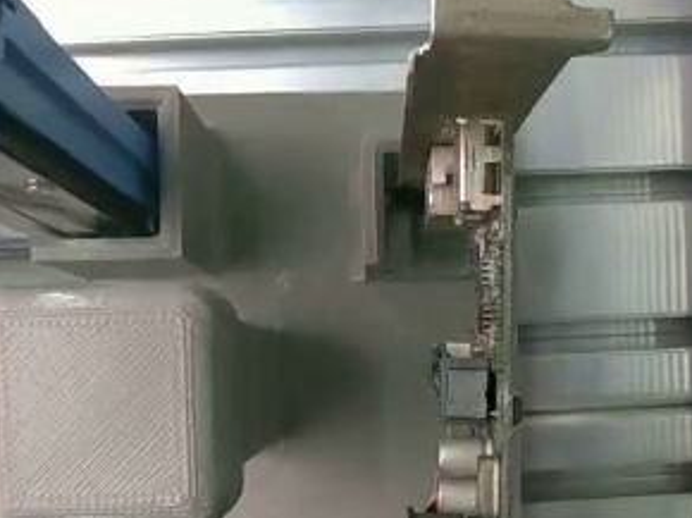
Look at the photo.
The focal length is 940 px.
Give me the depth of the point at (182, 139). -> 0.219m
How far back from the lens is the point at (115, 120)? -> 0.196m
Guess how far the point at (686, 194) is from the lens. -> 0.254m
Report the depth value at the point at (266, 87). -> 0.263m
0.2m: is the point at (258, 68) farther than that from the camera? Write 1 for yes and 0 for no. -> 1
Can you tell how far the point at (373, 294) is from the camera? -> 0.249m
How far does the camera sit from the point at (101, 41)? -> 0.266m
